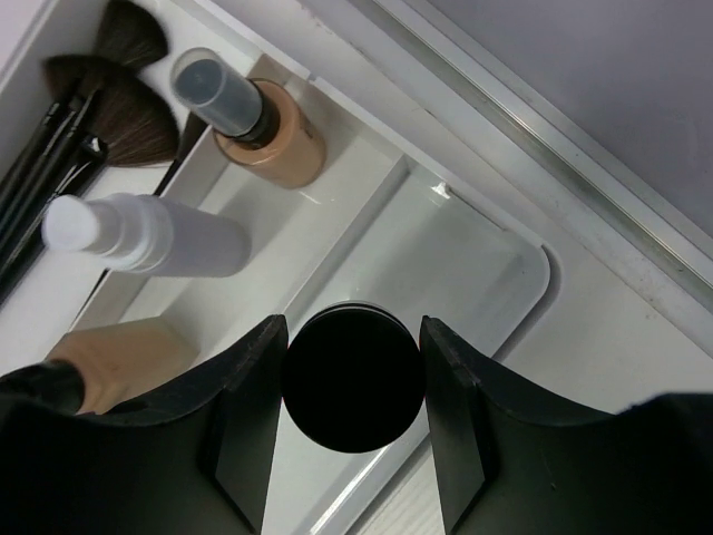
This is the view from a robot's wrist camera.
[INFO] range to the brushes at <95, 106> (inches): 9.0
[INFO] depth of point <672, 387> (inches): 7.8
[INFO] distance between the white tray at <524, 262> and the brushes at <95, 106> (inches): 9.1
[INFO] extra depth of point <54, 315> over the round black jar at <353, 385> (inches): 4.6
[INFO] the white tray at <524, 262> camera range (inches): 7.9
